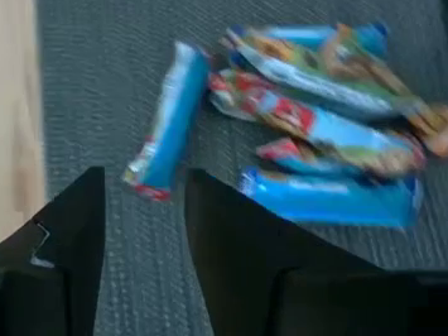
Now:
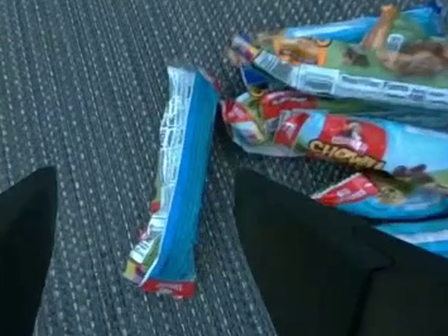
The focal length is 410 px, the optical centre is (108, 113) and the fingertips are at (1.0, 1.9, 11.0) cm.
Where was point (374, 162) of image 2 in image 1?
[302, 133]
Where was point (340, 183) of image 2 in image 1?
[276, 144]
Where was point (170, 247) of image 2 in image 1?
[157, 166]
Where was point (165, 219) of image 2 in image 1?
[156, 147]
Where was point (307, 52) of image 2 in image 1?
[277, 50]
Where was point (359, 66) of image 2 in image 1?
[310, 66]
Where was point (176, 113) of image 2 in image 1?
[176, 77]
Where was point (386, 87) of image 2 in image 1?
[323, 86]
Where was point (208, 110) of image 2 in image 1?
[199, 77]
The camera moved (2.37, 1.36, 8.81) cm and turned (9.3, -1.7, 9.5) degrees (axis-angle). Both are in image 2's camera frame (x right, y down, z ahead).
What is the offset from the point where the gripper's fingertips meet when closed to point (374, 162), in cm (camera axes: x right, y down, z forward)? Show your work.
Match in image 1: (302, 133)
Lens distortion: small
Without the rotation = (302, 133) rotated by (-9.3, 1.7, -9.5) degrees = (326, 167)
Disparity in x = 326 − 374 = -48 px
Pixels from centre = 326 − 108 = 218 px
Depth = (focal length × move right − pixels from centre × move ahead) / disparity = (410 × 2.37 − 218 × 8.81) / (-48) = (971.7 − 1920.58) / (-48) = -948.88 / (-48) = 19.8 cm
Right of the camera ≈ 13.0 cm
Down from the camera ≈ 2.4 cm
From the fingertips = (right, down, depth) − fingertips = (13.0, 2.4, 19.8) − (1.0, 1.9, 11.0) = (12.0, 0.5, 8.8) cm
Between the fingers? no
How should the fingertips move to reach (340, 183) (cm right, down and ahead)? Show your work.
Match in image 1: (276, 144)
Lens distortion: small
Without the rotation = (276, 144) rotated by (-9.3, 1.7, -9.5) degrees = (303, 182)
Disparity in x = 303 − 340 = -37 px
Pixels from centre = 303 − 108 = 195 px
Depth = (focal length × move right − pixels from centre × move ahead) / disparity = (410 × 2.37 − 195 × 8.81) / (-37) = (971.7 − 1717.95) / (-37) = -746.25 / (-37) = 20.2 cm
Right of the camera = (x − centre x) × depth / focal length = (340 − 108) × 20.2 / 410 = 11.4 cm
Down from the camera = (y − centre y) × depth / focal length = (183 − 113) × 20.2 / 410 = 3.4 cm
From the fingertips = (right, down, depth) − fingertips = (11.4, 3.4, 20.2) − (1.0, 1.9, 11.0) = (10.4, 1.5, 9.2) cm
Between the fingers? no
